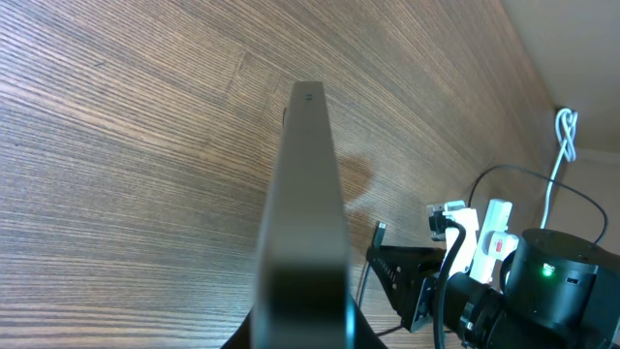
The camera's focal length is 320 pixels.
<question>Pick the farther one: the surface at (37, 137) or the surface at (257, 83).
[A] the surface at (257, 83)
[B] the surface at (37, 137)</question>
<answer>A</answer>
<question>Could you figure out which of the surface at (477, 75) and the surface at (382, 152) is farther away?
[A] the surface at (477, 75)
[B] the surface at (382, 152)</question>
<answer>A</answer>
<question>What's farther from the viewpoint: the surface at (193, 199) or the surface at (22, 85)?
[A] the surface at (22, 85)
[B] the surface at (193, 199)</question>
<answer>B</answer>
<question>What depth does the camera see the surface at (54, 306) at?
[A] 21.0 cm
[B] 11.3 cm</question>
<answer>A</answer>
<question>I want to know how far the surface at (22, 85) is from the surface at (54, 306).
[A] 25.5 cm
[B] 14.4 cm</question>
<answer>B</answer>
